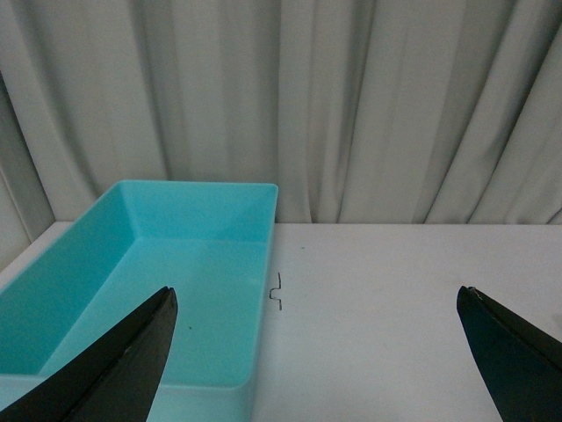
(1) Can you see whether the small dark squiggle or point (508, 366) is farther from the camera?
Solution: the small dark squiggle
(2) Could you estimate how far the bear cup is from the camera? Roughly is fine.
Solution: I don't see the bear cup anywhere in the frame.
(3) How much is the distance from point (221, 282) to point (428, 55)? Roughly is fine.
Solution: 0.41 metres
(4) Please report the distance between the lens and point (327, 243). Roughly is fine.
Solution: 0.57 metres
